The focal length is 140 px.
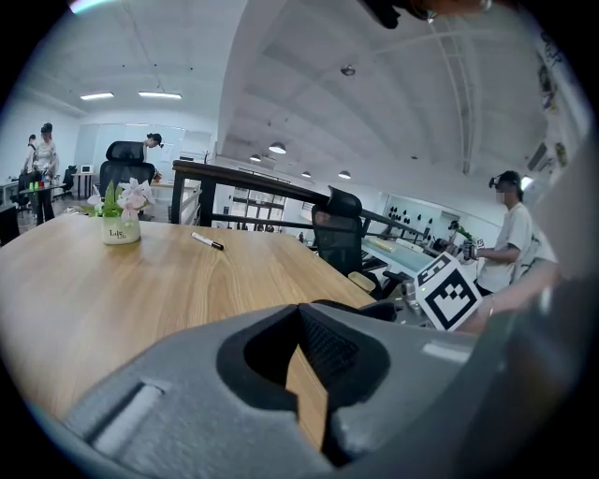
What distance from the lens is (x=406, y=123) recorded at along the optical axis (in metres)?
2.466

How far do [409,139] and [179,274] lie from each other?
5332 mm

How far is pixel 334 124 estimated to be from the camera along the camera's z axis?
350.3 cm

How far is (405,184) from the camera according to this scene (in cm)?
463.1

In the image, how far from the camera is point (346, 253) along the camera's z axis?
0.890m

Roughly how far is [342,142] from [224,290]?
561.7 cm

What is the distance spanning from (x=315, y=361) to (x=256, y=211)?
681.1cm

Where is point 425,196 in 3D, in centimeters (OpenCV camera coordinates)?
(491.9, -155.9, 428.0)

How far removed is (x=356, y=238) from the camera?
976 millimetres

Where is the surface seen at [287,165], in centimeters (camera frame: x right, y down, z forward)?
(-53.5, -351.7, 643.3)

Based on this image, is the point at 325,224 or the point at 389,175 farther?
the point at 389,175

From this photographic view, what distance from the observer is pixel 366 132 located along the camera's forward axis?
11.308ft

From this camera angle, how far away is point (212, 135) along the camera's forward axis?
10.648 feet

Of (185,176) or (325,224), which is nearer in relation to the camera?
(185,176)

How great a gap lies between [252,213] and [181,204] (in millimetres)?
6204

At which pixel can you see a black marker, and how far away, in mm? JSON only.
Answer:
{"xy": [207, 241], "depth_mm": 403}

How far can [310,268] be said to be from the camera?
45.4 cm

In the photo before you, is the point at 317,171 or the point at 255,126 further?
the point at 317,171
